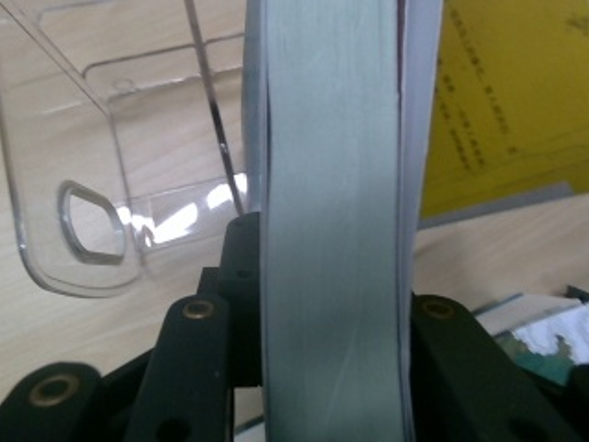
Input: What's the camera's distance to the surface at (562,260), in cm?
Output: Close to 32.7 cm.
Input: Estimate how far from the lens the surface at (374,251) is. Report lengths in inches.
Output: I'd say 2.5 in.
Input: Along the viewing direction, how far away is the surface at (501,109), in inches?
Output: I'd say 4.6 in.
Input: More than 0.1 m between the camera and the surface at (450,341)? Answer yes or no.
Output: no
